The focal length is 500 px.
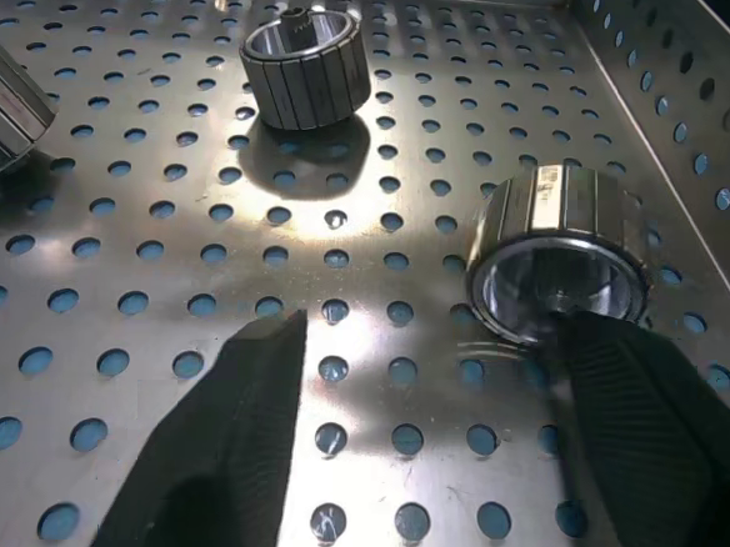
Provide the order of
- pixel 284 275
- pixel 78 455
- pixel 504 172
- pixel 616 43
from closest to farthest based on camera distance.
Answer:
1. pixel 78 455
2. pixel 284 275
3. pixel 504 172
4. pixel 616 43

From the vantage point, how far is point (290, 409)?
95 mm

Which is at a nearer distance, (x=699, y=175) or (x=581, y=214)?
(x=581, y=214)

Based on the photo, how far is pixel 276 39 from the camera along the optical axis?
5.74 inches

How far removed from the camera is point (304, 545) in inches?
3.28

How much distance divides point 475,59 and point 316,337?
14.0 centimetres

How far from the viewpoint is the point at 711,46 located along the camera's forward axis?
13.7 cm

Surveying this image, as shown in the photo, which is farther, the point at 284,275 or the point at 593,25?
the point at 593,25

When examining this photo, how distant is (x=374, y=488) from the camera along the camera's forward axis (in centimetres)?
9.0

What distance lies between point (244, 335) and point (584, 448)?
7.1cm

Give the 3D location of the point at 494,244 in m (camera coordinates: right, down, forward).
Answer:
(0.026, -0.006, 0.098)

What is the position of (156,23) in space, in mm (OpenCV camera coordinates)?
(-81, -98, 193)

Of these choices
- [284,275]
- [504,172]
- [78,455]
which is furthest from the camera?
[504,172]

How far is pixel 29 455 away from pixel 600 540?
0.11 metres

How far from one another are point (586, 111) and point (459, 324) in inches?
4.38

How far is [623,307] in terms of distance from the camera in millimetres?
101

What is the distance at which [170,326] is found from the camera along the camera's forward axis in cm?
10.9

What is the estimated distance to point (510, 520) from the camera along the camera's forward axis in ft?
0.29

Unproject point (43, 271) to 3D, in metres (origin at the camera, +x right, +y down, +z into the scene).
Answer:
(-0.076, 0.000, 0.116)

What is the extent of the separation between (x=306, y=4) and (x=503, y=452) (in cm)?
20.0

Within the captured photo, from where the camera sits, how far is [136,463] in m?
0.07

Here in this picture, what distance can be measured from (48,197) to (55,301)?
0.04 m

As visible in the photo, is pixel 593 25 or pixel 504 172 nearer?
pixel 504 172
